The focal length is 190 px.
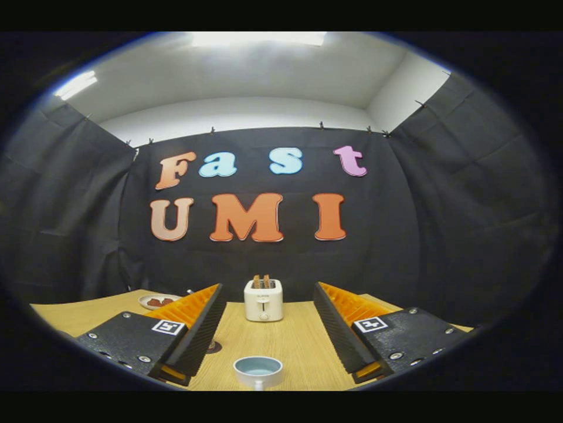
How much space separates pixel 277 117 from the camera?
3.761ft

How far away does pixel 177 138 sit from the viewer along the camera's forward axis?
113.6 cm

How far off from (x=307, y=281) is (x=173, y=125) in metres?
1.564

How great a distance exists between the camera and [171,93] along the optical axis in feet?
3.691

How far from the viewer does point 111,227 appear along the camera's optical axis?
37.98 inches

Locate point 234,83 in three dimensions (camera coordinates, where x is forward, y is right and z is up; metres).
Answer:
(1.091, -0.310, 1.101)

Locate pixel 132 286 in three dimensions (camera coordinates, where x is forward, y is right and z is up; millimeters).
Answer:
(959, -1051, -613)

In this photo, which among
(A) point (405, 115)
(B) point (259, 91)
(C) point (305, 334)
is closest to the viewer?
(C) point (305, 334)

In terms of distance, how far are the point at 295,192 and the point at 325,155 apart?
0.289 meters

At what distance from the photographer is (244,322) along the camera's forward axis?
59.1cm

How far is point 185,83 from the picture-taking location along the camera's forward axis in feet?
3.433

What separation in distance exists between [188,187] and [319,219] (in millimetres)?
770

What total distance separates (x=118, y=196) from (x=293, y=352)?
4.963 feet

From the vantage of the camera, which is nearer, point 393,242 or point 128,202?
point 393,242

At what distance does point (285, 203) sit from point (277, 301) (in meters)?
0.541

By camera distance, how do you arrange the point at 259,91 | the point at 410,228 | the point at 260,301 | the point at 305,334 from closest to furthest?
the point at 305,334 < the point at 260,301 < the point at 410,228 < the point at 259,91

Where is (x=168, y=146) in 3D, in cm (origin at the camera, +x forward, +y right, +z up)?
(113.2, -79.6, 54.8)

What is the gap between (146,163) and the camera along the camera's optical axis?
3.703 feet

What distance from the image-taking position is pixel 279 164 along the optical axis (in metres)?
0.996

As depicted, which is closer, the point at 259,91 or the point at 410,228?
the point at 410,228

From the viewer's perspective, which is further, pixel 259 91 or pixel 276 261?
pixel 259 91

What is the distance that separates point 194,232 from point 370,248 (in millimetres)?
937

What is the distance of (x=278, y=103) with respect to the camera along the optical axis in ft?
3.860
